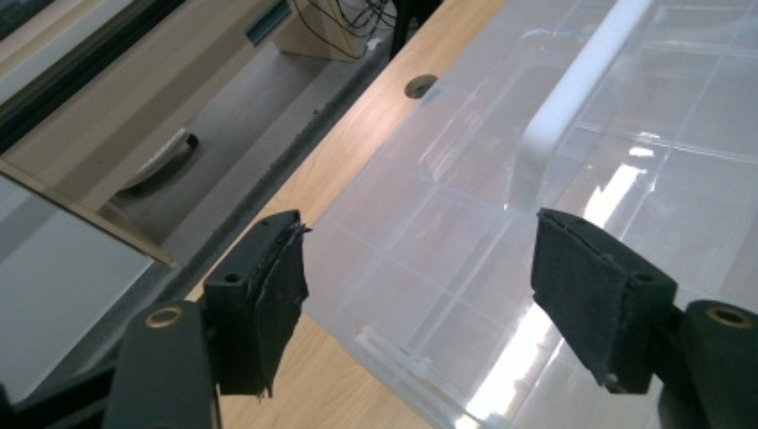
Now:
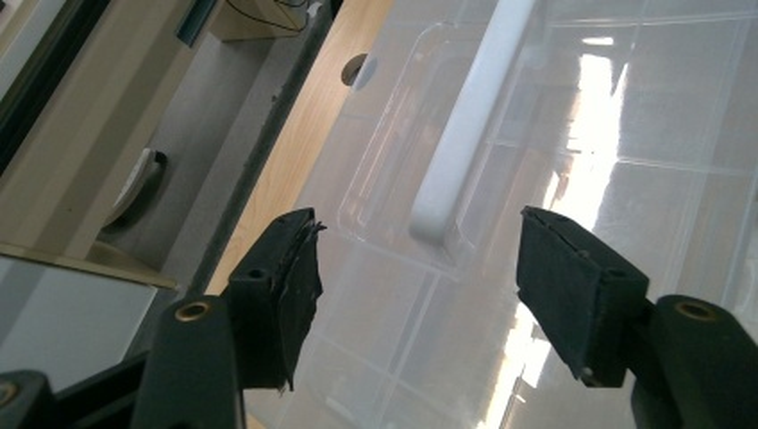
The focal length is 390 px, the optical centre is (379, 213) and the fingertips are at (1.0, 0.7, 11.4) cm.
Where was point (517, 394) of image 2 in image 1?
[537, 384]
